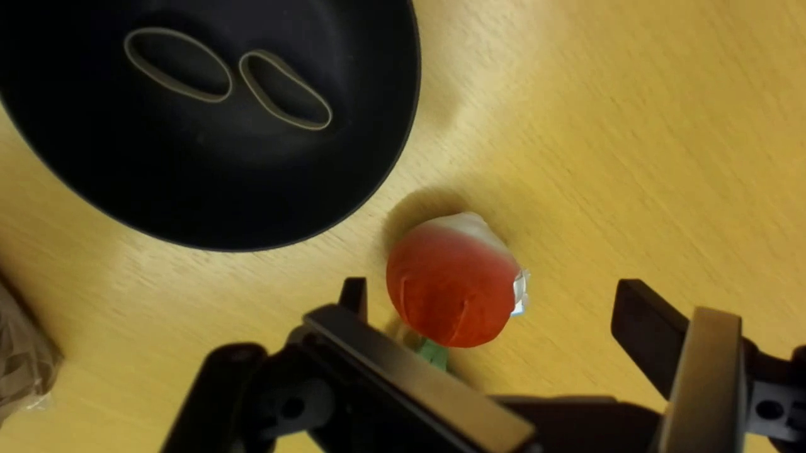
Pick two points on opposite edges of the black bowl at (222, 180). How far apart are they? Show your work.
Physical size ≈ 16.3 cm
Opposite edges: (16, 125), (411, 125)
Apparent size = 411 - 16 = 395 px
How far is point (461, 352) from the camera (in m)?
0.352
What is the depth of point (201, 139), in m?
0.256
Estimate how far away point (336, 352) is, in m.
0.107
